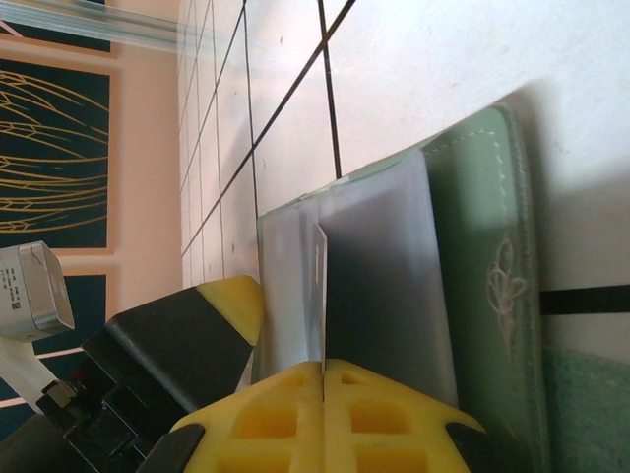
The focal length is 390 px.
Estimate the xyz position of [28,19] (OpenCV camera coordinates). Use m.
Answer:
(-0.463, -0.357, 0.624)

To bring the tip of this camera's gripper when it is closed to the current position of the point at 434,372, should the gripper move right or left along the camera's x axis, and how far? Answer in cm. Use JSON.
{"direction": "right", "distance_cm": 2.3}

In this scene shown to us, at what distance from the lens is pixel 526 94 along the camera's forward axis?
69 mm

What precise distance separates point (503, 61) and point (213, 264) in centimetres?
31.4

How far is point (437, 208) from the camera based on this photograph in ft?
0.28

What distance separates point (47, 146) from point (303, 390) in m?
0.71

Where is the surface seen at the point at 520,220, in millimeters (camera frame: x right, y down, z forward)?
(35, -4, 66)

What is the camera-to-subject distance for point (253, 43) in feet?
0.76

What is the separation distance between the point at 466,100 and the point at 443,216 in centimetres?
2.5

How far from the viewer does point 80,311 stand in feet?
1.93

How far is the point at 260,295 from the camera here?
186 mm

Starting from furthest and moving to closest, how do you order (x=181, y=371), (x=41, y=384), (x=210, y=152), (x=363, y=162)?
1. (x=210, y=152)
2. (x=41, y=384)
3. (x=181, y=371)
4. (x=363, y=162)

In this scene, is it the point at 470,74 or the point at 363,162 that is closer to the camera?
the point at 470,74

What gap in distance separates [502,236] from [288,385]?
1.96 inches

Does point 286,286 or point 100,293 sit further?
point 100,293

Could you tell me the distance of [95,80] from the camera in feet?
2.17

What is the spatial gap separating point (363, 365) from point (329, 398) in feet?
0.12

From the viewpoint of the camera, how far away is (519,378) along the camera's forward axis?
2.64 inches

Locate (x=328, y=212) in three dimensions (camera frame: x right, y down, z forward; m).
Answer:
(0.004, -0.009, 0.123)

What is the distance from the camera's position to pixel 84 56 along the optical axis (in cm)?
66.2

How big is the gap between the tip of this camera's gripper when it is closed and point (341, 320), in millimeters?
27

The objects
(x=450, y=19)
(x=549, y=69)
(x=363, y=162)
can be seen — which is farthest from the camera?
(x=363, y=162)

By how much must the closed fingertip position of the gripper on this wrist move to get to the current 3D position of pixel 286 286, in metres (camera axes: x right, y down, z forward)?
(-0.013, -0.016, 0.062)

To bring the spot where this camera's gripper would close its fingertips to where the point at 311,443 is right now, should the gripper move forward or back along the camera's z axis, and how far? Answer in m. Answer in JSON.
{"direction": "back", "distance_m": 0.035}

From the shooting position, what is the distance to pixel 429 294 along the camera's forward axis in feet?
0.28

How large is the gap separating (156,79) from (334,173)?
26.95 inches

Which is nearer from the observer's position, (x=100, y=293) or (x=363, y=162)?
(x=363, y=162)
